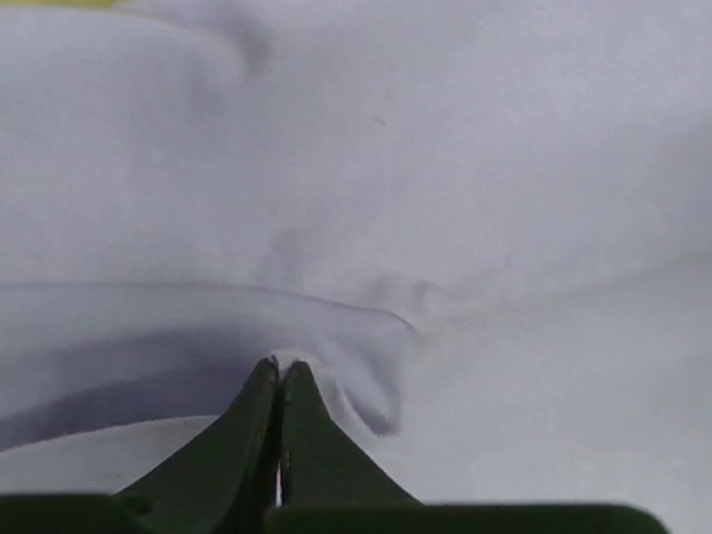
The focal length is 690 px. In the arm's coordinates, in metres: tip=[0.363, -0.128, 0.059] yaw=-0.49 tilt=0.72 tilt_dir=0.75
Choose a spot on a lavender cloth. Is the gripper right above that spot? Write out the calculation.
Lavender cloth: at (536, 122)
Going straight down, the gripper lands at: (246, 329)
Error right in the image ≈ 0.085 m
Error up in the image ≈ 0.055 m
Image right, in the arm's axes = (cos(yaw), sin(yaw)) = (cos(-0.49), sin(-0.49)) = (0.882, -0.471)
Image up, in the arm's axes = (-sin(yaw), cos(yaw)) = (0.471, 0.882)
Move = error right × image right + error up × image up = 0.085 × (0.882, -0.471) + 0.055 × (0.471, 0.882) = (0.101, 0.008) m
New position = tip + move = (0.363, -0.128) + (0.101, 0.008) = (0.464, -0.120) m
Length of the move = √(0.101² + 0.008²) = 0.101 m
Lined up (within 0.02 m)? 0.101 ≥ 0.02, so no
